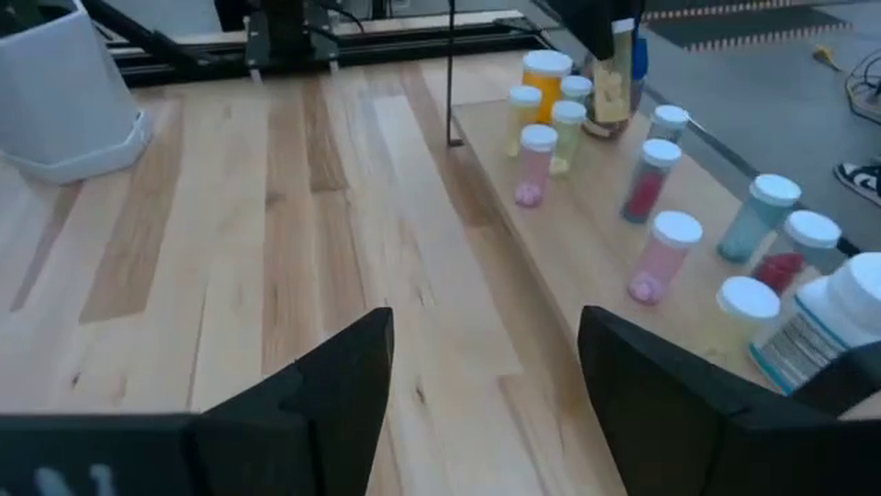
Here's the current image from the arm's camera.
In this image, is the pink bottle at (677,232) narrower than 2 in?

Yes

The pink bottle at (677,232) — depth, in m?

Around 0.255 m

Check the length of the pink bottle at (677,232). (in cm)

Around 6.4 cm

